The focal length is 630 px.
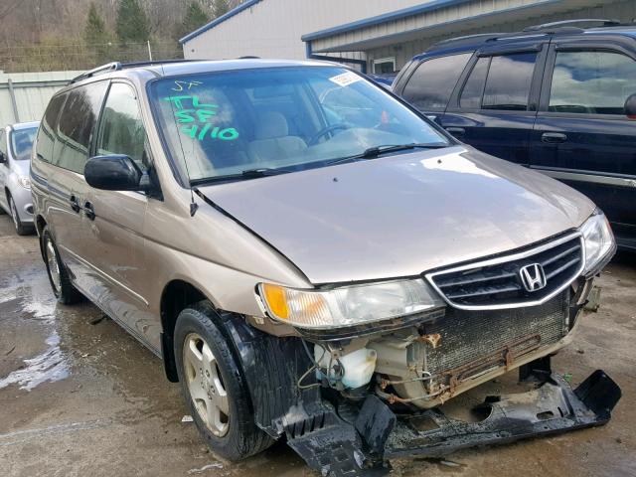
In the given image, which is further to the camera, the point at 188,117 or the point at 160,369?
the point at 160,369

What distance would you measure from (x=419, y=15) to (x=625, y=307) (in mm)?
10918

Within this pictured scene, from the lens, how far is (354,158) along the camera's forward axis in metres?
3.26

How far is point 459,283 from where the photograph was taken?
91.3 inches

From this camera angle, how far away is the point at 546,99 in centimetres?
548

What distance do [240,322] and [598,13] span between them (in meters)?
11.2

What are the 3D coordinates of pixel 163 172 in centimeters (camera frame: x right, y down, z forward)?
(-74, -32, 301)

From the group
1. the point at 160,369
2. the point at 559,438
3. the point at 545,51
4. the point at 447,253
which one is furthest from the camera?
the point at 545,51

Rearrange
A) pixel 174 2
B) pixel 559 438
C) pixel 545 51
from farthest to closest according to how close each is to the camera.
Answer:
pixel 174 2 > pixel 545 51 > pixel 559 438

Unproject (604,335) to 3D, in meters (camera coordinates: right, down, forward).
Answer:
(1.85, 0.62, 4.03)

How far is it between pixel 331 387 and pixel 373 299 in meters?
0.46

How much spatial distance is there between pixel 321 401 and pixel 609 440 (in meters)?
1.37

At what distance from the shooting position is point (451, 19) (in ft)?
42.6

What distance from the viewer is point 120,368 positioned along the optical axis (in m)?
4.15

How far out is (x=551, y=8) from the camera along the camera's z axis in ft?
36.9

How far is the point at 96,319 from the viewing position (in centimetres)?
512

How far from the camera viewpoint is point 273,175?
3.02m

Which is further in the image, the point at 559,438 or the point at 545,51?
the point at 545,51

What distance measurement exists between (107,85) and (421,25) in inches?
442

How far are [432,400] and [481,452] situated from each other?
21.1 inches

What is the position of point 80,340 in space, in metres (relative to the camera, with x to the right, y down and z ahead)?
(-1.79, 0.77, 4.73)

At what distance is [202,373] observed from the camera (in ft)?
9.52

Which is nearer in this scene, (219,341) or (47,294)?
(219,341)
